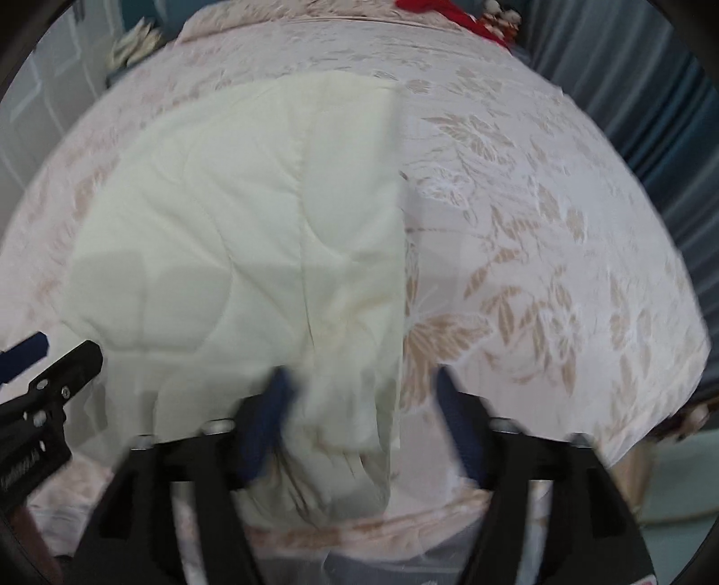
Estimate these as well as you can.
* **the spot at pixel <565, 445> distance from lens:** 6.2 cm
* **camera-to-spot at pixel <238, 149> distance:** 12.0 cm
* **the spot at pixel <422, 283> distance to camera:** 22.0 cm
